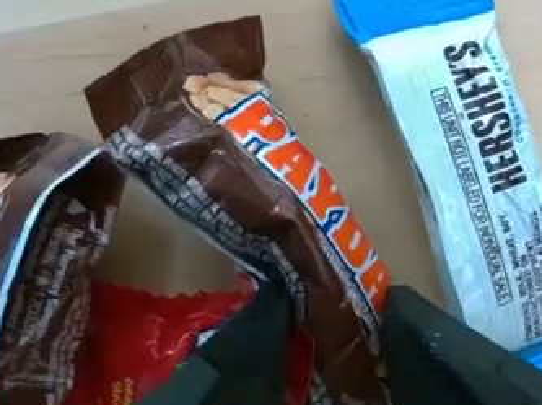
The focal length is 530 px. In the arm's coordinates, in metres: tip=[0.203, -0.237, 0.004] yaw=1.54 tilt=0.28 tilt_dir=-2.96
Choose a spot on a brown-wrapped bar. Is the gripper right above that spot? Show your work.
Brown-wrapped bar: at (266, 228)
Going straight down, the gripper lands at: (347, 313)
Gap right in the picture ≈ -0.015 m
Gap up in the picture ≈ 0.019 m
Picture right, in the arm's axes = (cos(yaw), sin(yaw)) = (cos(1.54), sin(1.54)) = (0.031, 1.000)
Picture up, in the arm's axes = (-sin(yaw), cos(yaw)) = (-1.000, 0.031)
Move = gap right × picture right + gap up × picture up = -0.015 × (0.031, 1.000) + 0.019 × (-1.000, 0.031) = (-0.019, -0.014) m
Goal = tip + move = (0.203, -0.237) + (-0.019, -0.014) = (0.184, -0.251) m
Distance to move = √((-0.019)² + (-0.014)²) = 0.024 m
Lined up (within 0.02 m)? 0.024 ≥ 0.02, so no
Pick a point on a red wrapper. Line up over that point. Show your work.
Red wrapper: at (145, 361)
Going straight down, the gripper lands at: (347, 313)
Gap right in the picture ≈ -0.041 m
Gap up in the picture ≈ -0.010 m
Picture right, in the arm's axes = (cos(yaw), sin(yaw)) = (cos(1.54), sin(1.54)) = (0.031, 1.000)
Picture up, in the arm's axes = (-sin(yaw), cos(yaw)) = (-1.000, 0.031)
Move = gap right × picture right + gap up × picture up = -0.041 × (0.031, 1.000) + (-0.010) × (-1.000, 0.031) = (0.009, -0.041) m
Goal = tip + move = (0.203, -0.237) + (0.009, -0.041) = (0.212, -0.278) m
Distance to move = √(0.009² + (-0.041)²) = 0.042 m
Lined up already (within 0.02 m)? 0.042 ≥ 0.02, so no
